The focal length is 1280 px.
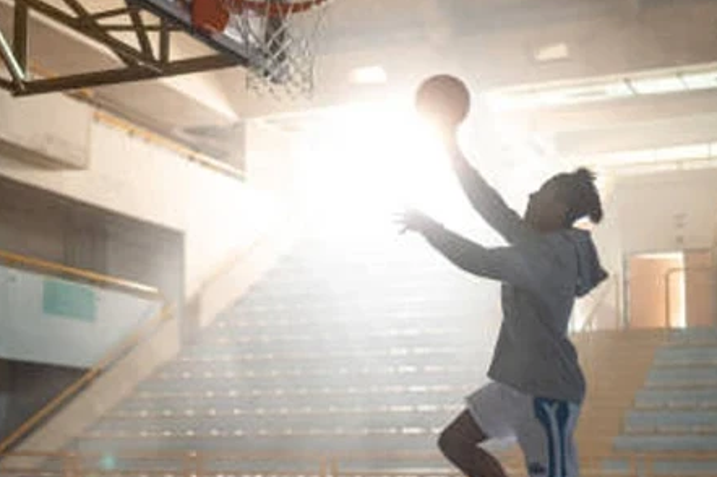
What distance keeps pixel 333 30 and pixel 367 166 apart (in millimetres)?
3671

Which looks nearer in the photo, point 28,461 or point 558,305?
point 558,305

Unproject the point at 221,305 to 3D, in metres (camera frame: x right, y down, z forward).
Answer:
(-2.49, 1.22, 23.08)

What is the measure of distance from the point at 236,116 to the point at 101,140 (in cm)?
517

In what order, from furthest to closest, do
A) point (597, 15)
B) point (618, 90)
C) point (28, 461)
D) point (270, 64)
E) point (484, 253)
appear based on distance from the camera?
point (618, 90) > point (597, 15) > point (28, 461) > point (270, 64) > point (484, 253)

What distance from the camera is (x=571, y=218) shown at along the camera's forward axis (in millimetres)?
5007

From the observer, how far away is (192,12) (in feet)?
28.3

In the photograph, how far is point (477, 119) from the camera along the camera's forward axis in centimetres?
2433

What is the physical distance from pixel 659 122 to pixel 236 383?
14021 millimetres

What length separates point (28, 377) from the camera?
66.8 ft

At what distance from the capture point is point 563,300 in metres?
4.88

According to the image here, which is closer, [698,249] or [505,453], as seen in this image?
[505,453]

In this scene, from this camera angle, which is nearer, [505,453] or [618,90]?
[505,453]

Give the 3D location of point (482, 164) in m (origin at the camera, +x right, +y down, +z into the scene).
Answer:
(2.29, -1.36, 24.22)

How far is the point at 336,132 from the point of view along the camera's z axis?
26404 millimetres

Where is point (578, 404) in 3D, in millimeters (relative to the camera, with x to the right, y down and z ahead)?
(831, 632, 4904)

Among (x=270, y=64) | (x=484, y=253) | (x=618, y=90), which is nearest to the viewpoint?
(x=484, y=253)

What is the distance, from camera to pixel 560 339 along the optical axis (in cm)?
490

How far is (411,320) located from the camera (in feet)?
69.4

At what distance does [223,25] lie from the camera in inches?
350

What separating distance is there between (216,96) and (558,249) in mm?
19621

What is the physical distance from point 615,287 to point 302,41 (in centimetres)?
1512

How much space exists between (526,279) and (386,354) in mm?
15241
